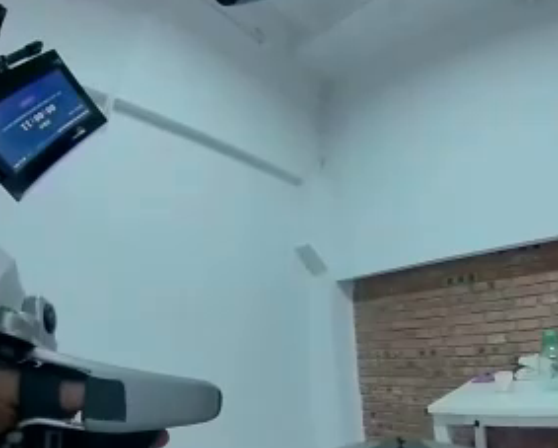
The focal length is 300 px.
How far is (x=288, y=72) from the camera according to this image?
2.43 metres

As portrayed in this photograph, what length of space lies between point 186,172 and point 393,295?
1.42 meters

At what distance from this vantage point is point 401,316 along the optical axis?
1.68 metres

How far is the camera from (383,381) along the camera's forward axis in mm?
1647

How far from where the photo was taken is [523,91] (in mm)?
1274

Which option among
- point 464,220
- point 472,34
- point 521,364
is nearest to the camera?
point 521,364

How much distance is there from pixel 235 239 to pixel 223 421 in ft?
3.24

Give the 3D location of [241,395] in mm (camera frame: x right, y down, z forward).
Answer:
(-256, 901, 1508)

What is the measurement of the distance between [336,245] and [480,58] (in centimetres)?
159.8

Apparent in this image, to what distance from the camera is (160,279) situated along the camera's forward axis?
4.870 ft

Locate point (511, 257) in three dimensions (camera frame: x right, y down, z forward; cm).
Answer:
(119.0, 13.0, 121.9)

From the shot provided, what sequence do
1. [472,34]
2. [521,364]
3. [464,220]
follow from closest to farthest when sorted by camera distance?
[521,364] → [464,220] → [472,34]

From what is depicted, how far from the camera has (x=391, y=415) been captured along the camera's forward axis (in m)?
1.53

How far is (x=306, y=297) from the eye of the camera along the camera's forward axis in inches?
78.67

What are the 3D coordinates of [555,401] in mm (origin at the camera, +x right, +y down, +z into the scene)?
(862, 566, 559)

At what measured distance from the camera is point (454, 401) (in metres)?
0.86

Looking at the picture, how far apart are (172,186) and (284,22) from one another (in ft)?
5.46

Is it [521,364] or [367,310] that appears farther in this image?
[367,310]

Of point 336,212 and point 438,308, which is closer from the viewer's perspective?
point 438,308

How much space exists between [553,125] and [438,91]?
0.80 m

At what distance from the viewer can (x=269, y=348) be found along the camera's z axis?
170.8cm

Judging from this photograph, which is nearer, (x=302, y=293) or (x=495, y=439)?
(x=495, y=439)

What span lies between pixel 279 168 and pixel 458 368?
5.629 ft
